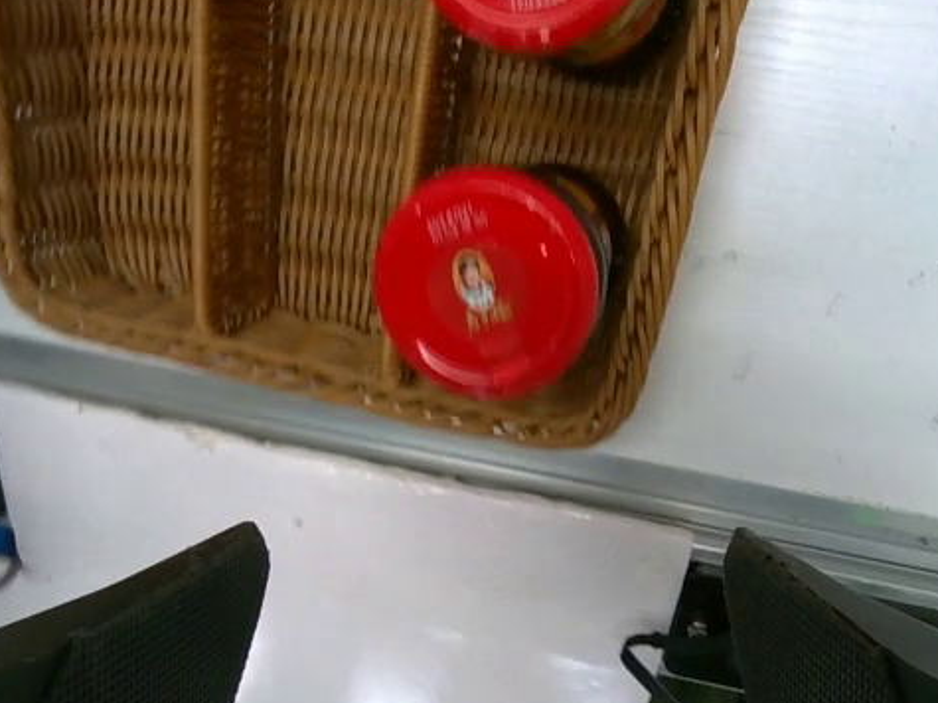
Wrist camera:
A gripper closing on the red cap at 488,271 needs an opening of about 6 cm.
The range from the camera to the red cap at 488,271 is 22 cm.
